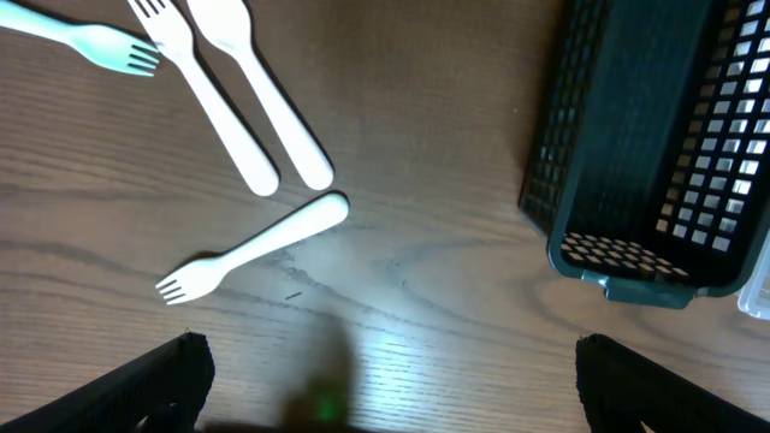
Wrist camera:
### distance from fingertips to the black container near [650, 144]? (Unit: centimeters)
29.6 cm.

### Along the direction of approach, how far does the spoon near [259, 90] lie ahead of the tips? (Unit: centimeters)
21.0 cm.

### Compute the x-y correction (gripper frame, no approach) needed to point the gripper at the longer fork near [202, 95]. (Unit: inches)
Left 5.0 in, up 1.2 in.

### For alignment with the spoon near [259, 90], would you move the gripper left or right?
Left.

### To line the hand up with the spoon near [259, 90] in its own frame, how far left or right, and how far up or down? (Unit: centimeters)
Left 8.9 cm, up 3.2 cm.

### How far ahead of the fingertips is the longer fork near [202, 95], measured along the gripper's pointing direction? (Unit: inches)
8.1 in.

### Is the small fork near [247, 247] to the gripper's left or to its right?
Left.

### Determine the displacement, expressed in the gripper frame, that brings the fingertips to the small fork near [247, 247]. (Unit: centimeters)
Left 10.6 cm, down 7.7 cm, forward 18.3 cm.

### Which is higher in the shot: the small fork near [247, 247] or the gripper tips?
The small fork near [247, 247].

